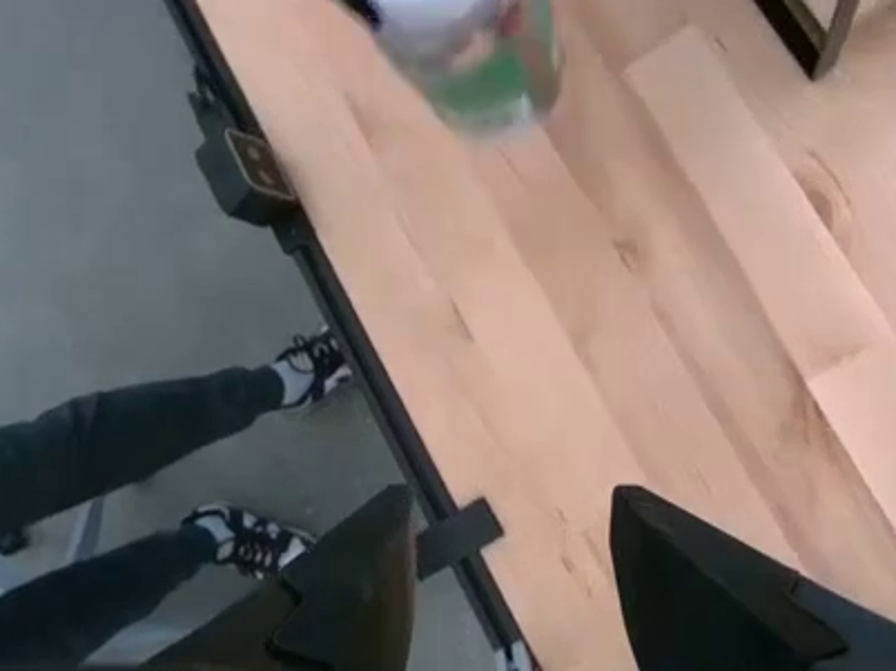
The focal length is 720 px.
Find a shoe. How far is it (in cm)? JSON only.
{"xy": [313, 357], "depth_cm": 134.5}
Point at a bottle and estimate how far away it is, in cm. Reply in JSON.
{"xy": [466, 39], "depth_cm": 22.8}
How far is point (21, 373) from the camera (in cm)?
160.4
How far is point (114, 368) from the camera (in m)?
1.512
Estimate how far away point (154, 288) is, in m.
1.477
